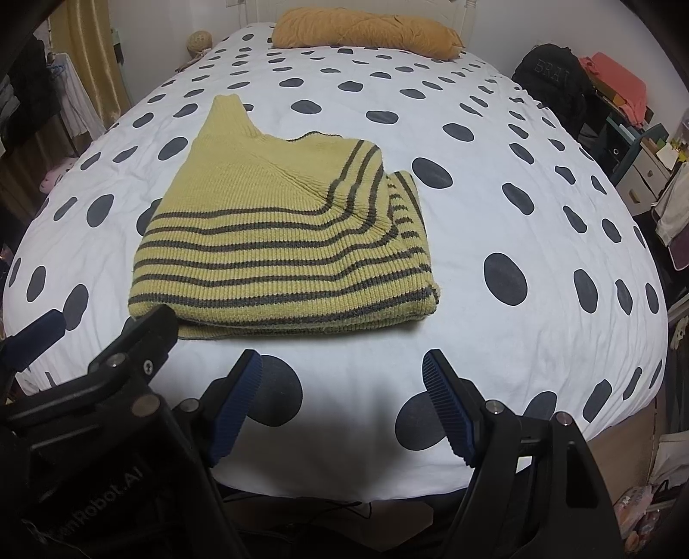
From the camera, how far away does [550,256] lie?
0.262 m

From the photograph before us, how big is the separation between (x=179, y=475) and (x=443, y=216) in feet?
1.024

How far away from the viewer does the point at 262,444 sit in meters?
0.180

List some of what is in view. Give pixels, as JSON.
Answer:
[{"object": "black backpack", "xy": [550, 81]}]

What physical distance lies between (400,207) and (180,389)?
0.259 meters

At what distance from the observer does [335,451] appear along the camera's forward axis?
0.183m

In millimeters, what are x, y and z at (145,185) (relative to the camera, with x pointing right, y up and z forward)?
(-298, 149, 304)

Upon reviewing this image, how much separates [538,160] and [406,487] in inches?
23.23

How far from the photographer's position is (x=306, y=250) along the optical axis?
0.644 ft

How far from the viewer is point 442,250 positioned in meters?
0.258

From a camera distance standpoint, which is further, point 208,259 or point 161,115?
point 161,115

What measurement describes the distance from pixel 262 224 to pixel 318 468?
0.201 m

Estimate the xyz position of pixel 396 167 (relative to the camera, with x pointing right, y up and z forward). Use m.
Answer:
(0.073, 0.151, 0.321)

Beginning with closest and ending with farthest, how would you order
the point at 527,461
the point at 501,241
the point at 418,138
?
the point at 527,461 < the point at 501,241 < the point at 418,138

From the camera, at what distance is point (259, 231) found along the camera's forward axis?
19.0cm

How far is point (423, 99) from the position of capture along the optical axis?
0.457 meters

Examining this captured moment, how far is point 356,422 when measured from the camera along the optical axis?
19.1 cm

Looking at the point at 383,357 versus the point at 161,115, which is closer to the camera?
the point at 383,357
